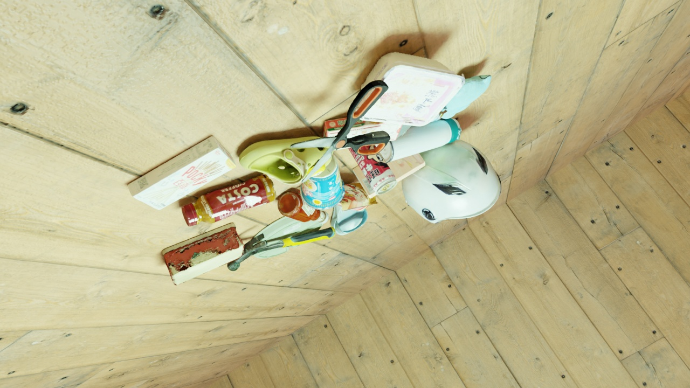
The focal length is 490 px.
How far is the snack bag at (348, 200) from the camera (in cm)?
118.4
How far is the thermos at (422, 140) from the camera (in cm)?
115.3
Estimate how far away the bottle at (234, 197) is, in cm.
94.6
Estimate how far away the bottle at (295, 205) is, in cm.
119.6
